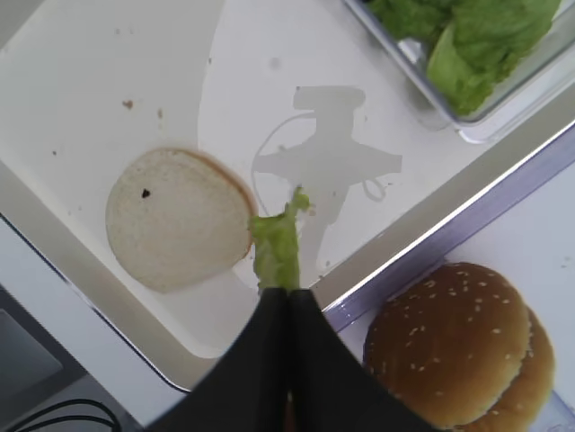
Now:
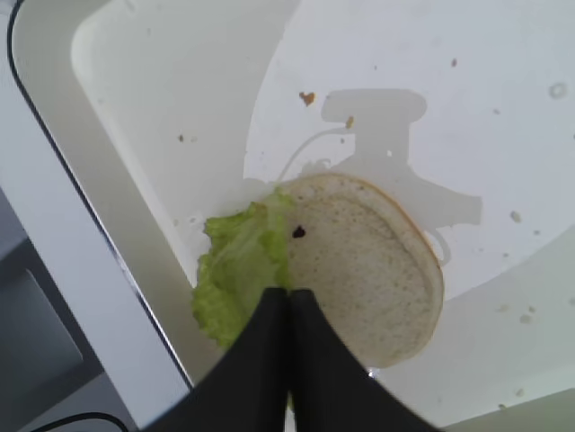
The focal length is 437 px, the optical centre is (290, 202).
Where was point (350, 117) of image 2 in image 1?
[159, 109]
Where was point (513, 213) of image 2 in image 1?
[279, 145]
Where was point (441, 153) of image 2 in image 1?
[223, 118]
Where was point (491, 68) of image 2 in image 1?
[233, 57]
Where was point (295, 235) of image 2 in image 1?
[143, 196]
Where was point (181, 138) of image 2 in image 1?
[54, 153]
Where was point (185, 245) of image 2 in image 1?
[80, 227]
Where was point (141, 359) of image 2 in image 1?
[77, 320]
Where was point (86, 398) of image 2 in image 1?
[71, 394]
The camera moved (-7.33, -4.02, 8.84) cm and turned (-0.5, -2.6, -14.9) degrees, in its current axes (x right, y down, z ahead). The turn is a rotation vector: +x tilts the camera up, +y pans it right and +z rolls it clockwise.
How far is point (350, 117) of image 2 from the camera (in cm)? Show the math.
In image 1: (159, 109)
Lens distortion: small
With the camera's turn undone = (159, 109) rotated by (0.5, 2.6, 14.9) degrees = (208, 78)
Disparity in x = 208 - 350 = -142 px
Pixels from centre = 208 - 290 = -82 px
Depth = (focal length · move right - pixels from centre · move ahead) / disparity = (437 · (-7.33) - (-82) · 8.84) / (-142) = (-3203.21 - (-724.88)) / (-142) = -2478.33 / (-142) = 17.5 cm
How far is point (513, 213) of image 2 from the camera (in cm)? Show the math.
In image 1: (279, 145)
Lens distortion: small
With the camera's turn undone = (279, 145) rotated by (0.5, 2.6, 14.9) degrees = (314, 143)
Disparity in x = 314 - 513 = -199 px
Pixels from centre = 314 - 290 = 24 px
Depth = (focal length · move right - pixels from centre · move ahead) / disparity = (437 · (-7.33) - 24 · 8.84) / (-199) = (-3203.21 - 212.16) / (-199) = -3415.37 / (-199) = 17.2 cm
